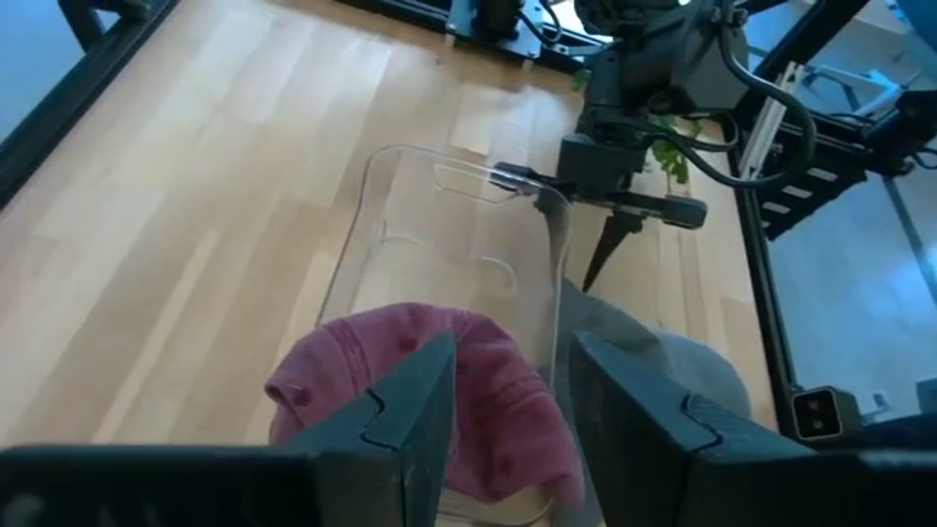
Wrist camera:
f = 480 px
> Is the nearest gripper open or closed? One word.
Open
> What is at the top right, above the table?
A black robot arm
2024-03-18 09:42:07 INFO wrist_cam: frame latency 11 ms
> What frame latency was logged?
The logged frame latency was 11 ms.
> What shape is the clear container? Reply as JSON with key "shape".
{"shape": "rounded rectangle"}
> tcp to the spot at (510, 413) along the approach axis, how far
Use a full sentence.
For the fingertips to be even with the spot at (510, 413), the arm must advance 12.9 cm.
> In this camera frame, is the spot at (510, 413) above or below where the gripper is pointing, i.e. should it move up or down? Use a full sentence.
From the wrist cam's viewpoint, getting the tool on the spot at (510, 413) means going down.
